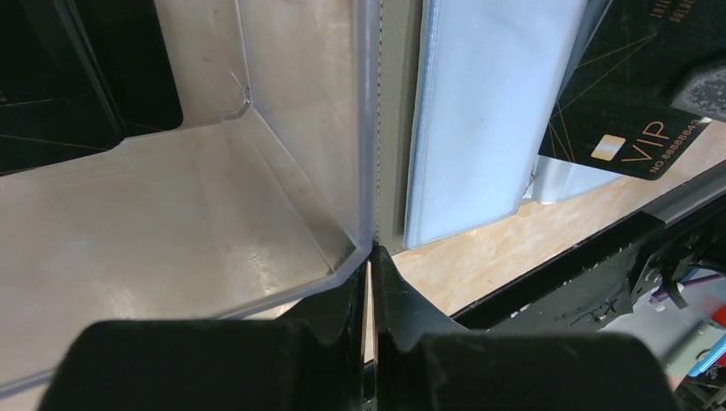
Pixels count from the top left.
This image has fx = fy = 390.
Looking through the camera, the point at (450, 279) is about 0.196 metres away.
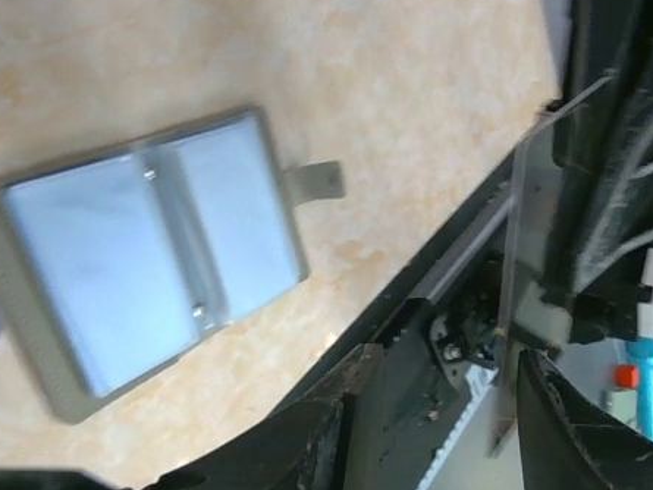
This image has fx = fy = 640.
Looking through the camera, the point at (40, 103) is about 0.290 metres away.
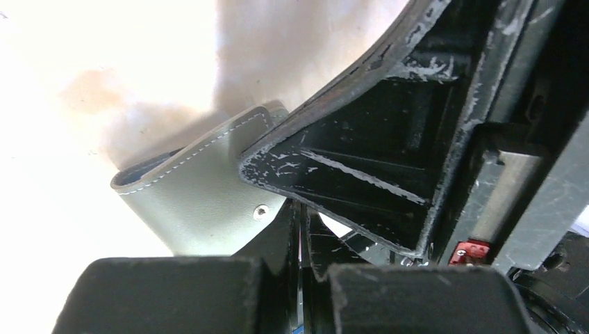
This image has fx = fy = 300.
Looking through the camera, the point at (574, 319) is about 0.216 metres away.
